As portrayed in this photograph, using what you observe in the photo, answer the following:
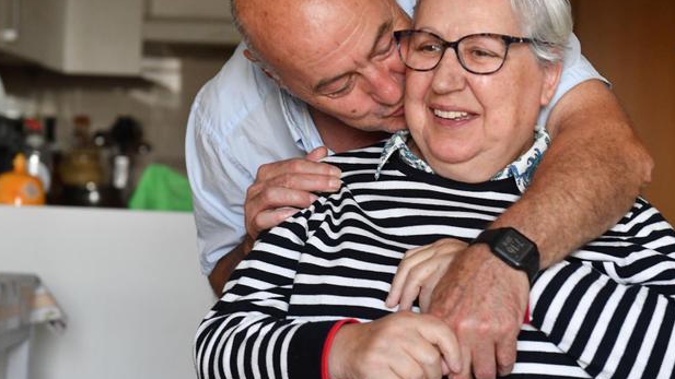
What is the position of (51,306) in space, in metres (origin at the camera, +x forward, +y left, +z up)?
(2.56, 0.72, -0.29)

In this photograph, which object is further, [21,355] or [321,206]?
[21,355]

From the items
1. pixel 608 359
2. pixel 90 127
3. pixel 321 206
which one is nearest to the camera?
pixel 608 359

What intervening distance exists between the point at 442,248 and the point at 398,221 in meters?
0.12

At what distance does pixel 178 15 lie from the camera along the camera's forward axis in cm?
413

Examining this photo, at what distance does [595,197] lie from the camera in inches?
47.8

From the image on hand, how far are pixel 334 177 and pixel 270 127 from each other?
32 centimetres

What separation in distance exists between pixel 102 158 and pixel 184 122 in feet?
1.34

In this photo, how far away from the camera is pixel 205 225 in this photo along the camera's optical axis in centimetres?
180

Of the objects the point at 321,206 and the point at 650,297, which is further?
the point at 321,206

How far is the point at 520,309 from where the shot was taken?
43.3 inches

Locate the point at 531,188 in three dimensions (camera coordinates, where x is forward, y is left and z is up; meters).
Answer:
(1.22, -0.23, 0.00)

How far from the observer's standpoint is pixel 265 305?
4.25 ft

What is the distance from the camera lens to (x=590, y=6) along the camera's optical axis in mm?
4480

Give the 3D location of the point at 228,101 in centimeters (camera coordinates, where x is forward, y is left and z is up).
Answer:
(168, 18, 15)

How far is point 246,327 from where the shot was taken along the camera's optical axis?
4.04 ft

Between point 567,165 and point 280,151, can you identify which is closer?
point 567,165

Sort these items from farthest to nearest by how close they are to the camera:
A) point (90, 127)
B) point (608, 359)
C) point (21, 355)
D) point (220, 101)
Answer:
point (90, 127), point (21, 355), point (220, 101), point (608, 359)

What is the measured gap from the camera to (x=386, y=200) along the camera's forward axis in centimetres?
132

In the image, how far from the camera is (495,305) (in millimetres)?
1087

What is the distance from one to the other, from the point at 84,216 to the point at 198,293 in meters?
0.36

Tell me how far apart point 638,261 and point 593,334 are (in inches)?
6.9

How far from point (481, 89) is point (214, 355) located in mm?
463
